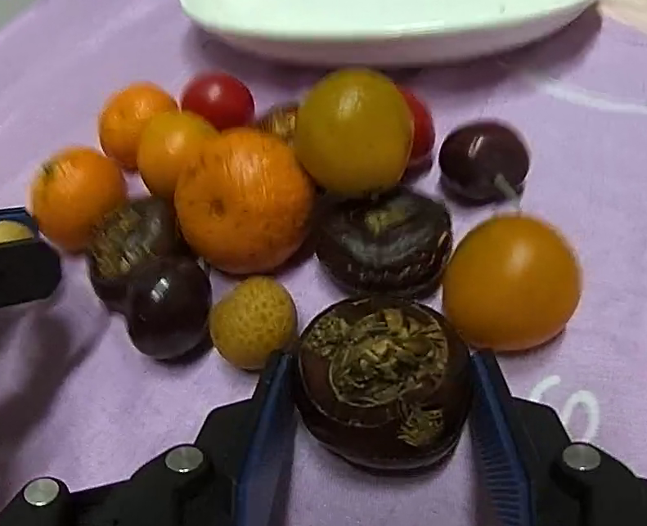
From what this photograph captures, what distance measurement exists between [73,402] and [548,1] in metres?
0.30

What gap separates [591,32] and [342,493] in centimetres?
25.8

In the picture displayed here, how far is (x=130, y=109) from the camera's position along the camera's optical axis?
197 millimetres

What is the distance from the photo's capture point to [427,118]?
0.17 m

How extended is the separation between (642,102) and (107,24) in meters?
0.37

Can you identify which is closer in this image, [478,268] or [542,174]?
[478,268]

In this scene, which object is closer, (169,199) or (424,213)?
(424,213)

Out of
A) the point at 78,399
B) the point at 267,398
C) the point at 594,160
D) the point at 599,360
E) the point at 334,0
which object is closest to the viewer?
the point at 267,398

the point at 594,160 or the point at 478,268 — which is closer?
the point at 478,268

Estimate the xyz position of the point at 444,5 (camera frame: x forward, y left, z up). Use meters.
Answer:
(0.251, -0.065, 0.145)

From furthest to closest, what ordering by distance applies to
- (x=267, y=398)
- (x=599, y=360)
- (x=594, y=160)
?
1. (x=594, y=160)
2. (x=599, y=360)
3. (x=267, y=398)

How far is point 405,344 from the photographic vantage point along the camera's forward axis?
11.1cm

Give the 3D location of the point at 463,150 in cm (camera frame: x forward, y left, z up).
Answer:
(15.8, -4.5, 3.7)

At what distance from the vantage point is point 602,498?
63mm

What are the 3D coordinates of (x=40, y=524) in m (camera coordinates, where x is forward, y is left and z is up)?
(0.063, 0.046, -0.042)

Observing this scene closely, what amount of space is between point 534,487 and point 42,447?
14.5cm

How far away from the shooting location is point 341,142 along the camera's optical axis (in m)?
0.14

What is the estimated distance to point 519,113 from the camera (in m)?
0.19

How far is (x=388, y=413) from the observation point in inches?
4.13

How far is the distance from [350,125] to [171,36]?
0.718ft

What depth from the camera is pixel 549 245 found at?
11.8 centimetres

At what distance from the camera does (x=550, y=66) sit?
0.696 feet

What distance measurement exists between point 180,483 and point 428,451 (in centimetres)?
5.6
